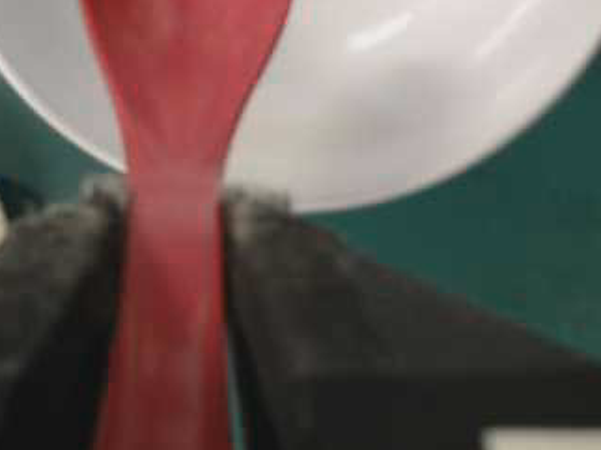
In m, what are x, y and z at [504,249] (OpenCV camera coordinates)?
(0.052, 0.006, 0.317)

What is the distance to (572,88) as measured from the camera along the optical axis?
32.0 cm

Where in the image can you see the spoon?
(185, 14)

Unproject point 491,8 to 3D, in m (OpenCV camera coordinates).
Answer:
(0.045, -0.051, 0.288)

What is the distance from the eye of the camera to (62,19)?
275mm

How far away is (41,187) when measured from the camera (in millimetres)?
315

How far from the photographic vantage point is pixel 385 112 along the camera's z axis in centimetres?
28.6

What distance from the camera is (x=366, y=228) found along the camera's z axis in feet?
1.039

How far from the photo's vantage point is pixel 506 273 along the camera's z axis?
1.040ft

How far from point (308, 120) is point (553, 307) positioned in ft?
0.267

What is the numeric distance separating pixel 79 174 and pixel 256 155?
63 mm

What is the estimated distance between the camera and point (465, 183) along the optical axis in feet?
1.044

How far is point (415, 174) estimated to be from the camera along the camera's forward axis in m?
0.257
